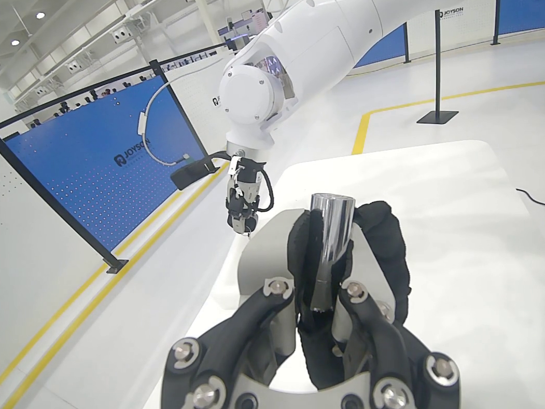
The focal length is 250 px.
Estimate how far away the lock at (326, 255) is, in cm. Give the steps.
Physical size ≈ 5.1 cm
Opposite edges: (319, 311), (334, 194)
Apparent size = √((334 − 319)² + (311 − 194)²) = 118 px
Distance from the camera = focal length × physical size / apparent size = 250 × 5.1 / 118 = 10.8 cm
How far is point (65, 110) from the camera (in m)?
1.63
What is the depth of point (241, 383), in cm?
6.3
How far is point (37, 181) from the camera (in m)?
1.48
